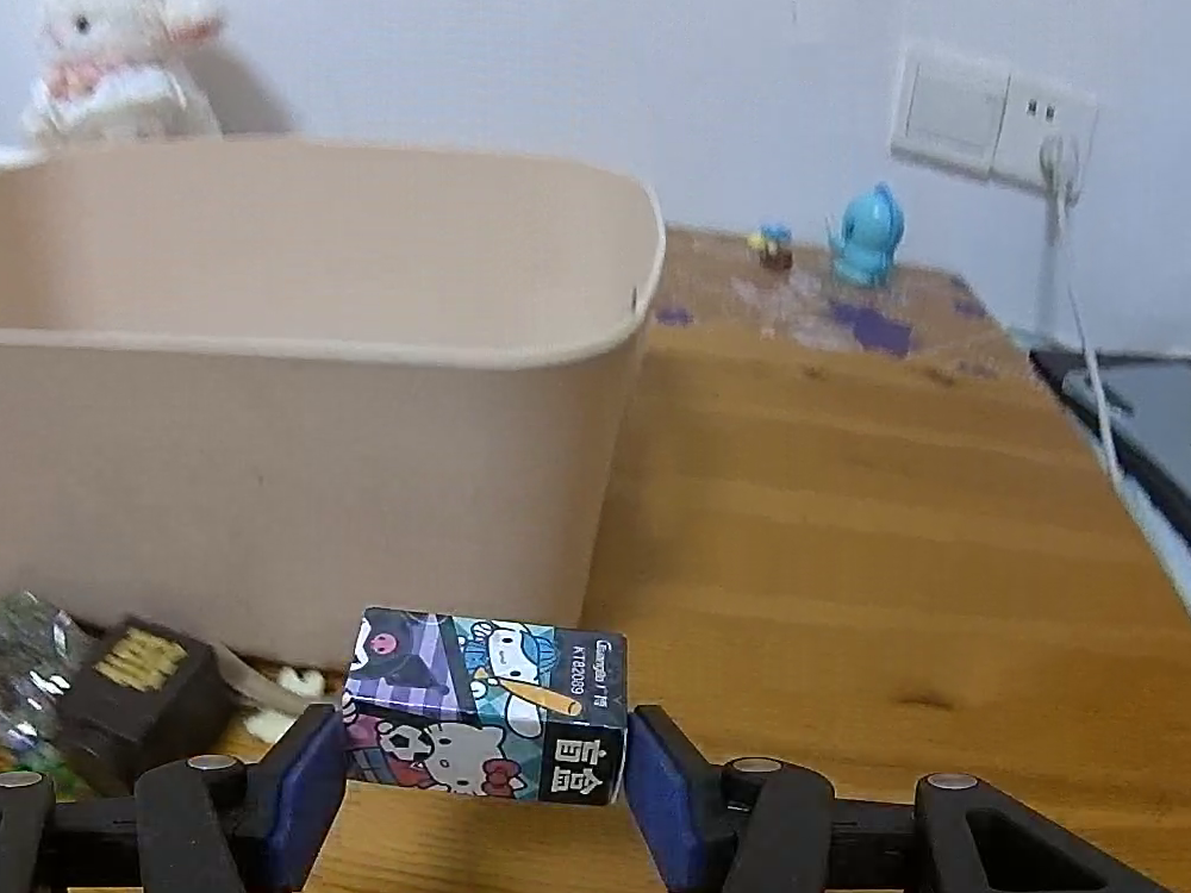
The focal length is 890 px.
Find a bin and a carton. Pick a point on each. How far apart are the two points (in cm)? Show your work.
Bin: pixel (257, 425), depth ≈ 20.2 cm
Carton: pixel (490, 705), depth ≈ 13.3 cm
Offset across the image ≈ 7.3 cm
Depth offset = 20.2 − 13.3 = 6.9 cm
Total distance = √(offset across the image² + depth offset²) = √(7.3² + 6.9²) = 10.0 cm
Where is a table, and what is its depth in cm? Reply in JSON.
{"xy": [853, 639], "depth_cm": 29.1}
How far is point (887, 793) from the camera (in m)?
0.24
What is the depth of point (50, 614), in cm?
24.9
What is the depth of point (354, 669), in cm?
13.7
